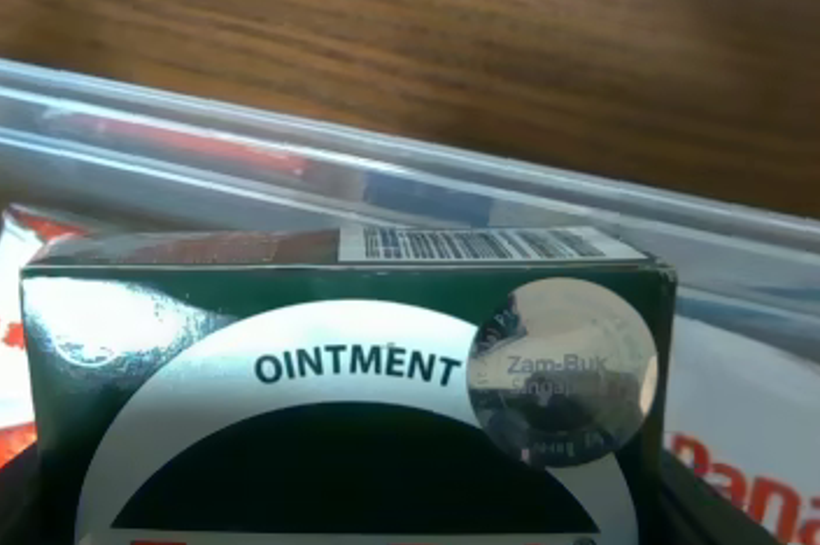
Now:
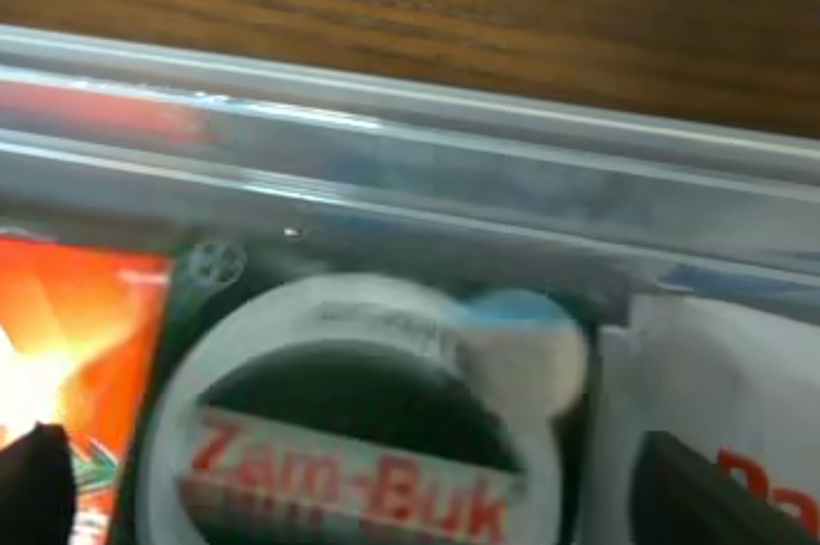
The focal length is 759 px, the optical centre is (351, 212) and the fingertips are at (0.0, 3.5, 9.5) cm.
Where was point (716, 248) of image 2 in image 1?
[700, 281]
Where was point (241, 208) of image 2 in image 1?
[305, 224]
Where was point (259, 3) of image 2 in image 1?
[325, 53]
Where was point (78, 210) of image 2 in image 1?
[162, 216]
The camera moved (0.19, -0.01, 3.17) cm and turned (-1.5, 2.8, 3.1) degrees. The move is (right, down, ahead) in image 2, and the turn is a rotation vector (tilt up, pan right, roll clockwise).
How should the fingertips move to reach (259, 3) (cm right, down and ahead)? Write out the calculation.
In image 1: (325, 53)
Lens distortion: small
Corrected for the turn = (325, 53) rotated by (1.5, -2.8, -3.1) degrees = (278, 34)
Disparity in y = 34 - 3 = 31 px
Pixels from centre = 34 - 212 = -178 px
Depth = (focal length * move down - pixels from centre * move ahead) / disparity = (759 * (-0.01) - (-178) * 3.17) / 31 = (-7.59 - (-564.26)) / 31 = 556.67 / 31 = 18.0 cm
Right of the camera = (x - centre x) * depth / focal length = (259 - 351) * 18.0 / 759 = -2.2 cm
Down from the camera = (y - centre y) * depth / focal length = (3 - 212) * 18.0 / 759 = -5.0 cm
Offset = (right, down, depth) - fingertips = (-2.2, -5.0, 18.0) - (0.0, 3.5, 9.5) = (-2.2, -8.5, 8.5) cm
Between the fingers? no
